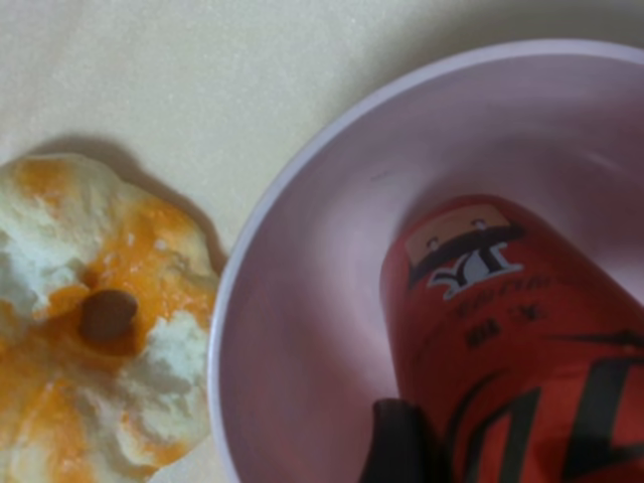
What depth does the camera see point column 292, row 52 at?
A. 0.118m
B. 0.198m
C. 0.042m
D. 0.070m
B. 0.198m
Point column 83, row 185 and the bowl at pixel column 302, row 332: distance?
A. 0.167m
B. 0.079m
B. 0.079m
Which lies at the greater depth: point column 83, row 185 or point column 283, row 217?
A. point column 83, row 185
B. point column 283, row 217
A. point column 83, row 185
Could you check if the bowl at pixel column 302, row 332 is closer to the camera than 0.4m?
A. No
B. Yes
B. Yes
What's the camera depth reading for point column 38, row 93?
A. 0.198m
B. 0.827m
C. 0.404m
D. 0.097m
A. 0.198m
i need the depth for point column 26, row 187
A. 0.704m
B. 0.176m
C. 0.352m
B. 0.176m
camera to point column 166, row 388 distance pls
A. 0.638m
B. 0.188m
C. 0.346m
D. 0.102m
B. 0.188m
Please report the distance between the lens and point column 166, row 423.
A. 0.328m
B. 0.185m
B. 0.185m
